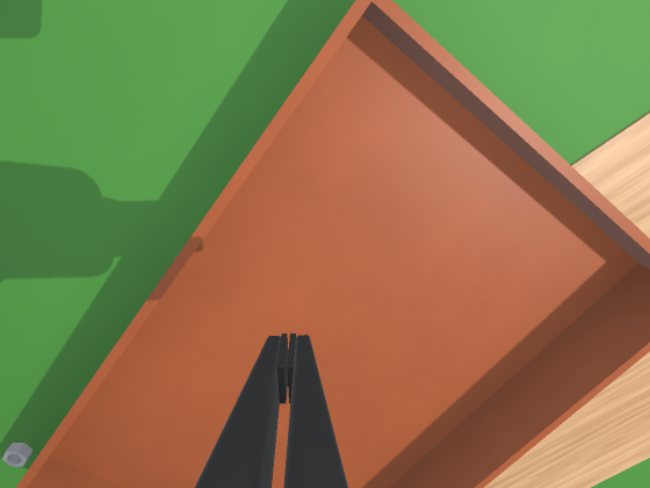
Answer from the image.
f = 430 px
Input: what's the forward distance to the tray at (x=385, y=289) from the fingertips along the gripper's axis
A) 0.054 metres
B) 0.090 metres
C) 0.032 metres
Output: B
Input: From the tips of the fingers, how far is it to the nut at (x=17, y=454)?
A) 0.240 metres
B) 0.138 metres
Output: A
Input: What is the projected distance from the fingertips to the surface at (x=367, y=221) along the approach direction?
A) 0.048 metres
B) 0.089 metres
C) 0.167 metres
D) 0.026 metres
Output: B
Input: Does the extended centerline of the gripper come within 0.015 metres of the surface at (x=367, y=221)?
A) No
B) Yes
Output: A
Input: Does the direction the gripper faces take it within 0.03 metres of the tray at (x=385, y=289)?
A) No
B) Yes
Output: A
